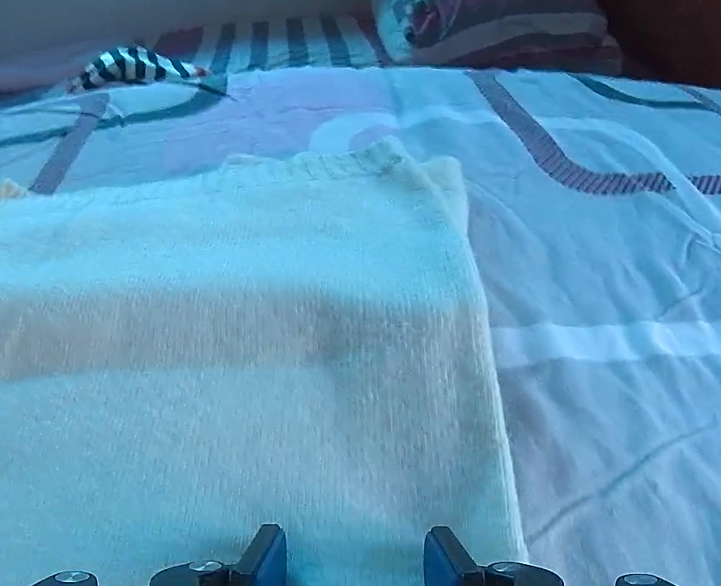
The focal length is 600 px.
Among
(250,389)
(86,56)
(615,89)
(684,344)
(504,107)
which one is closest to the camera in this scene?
(250,389)

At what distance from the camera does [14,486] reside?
170 millimetres

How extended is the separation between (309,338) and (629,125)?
351mm

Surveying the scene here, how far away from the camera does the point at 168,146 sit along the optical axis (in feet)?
1.286

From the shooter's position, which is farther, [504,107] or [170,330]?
[504,107]

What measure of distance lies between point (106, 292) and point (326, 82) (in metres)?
0.316

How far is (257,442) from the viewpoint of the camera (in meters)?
0.185

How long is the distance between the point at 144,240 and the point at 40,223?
74 mm

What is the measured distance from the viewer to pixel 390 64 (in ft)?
4.456

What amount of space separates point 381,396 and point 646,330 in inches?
5.14

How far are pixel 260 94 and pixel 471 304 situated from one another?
12.42 inches

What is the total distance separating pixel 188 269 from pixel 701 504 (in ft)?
0.695

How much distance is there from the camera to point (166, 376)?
7.98 inches

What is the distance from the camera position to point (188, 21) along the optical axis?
5.837 feet

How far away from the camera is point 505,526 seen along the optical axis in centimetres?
15.9

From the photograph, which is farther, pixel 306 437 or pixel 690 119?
pixel 690 119

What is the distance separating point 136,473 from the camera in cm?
17.5

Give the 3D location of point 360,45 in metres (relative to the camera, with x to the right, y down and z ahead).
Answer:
(0.001, -0.653, 1.498)

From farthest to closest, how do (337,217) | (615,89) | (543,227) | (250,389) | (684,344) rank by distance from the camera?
(615,89) → (543,227) → (337,217) → (684,344) → (250,389)

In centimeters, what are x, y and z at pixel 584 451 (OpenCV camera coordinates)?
(7.8, 5.2, 19.3)

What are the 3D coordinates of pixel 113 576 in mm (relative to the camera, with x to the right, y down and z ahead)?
(-70, 78, 147)

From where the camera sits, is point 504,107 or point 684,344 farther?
point 504,107

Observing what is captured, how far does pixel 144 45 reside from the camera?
167.8cm
